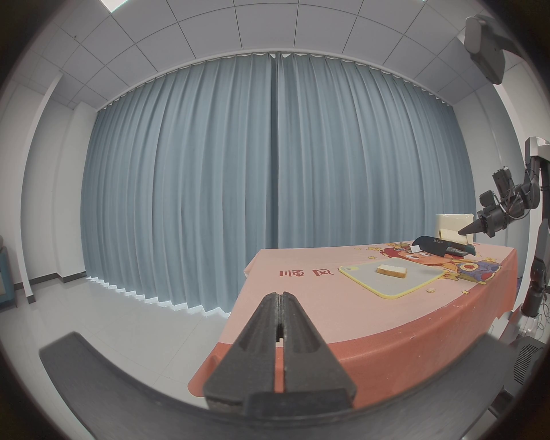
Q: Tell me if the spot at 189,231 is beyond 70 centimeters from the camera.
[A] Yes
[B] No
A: [A]
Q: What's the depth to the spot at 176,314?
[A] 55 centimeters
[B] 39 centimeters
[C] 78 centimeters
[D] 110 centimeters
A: [D]
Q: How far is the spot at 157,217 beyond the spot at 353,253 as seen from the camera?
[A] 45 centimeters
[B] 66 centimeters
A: [B]
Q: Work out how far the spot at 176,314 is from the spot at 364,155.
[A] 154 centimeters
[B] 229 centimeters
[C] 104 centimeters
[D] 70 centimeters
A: [B]
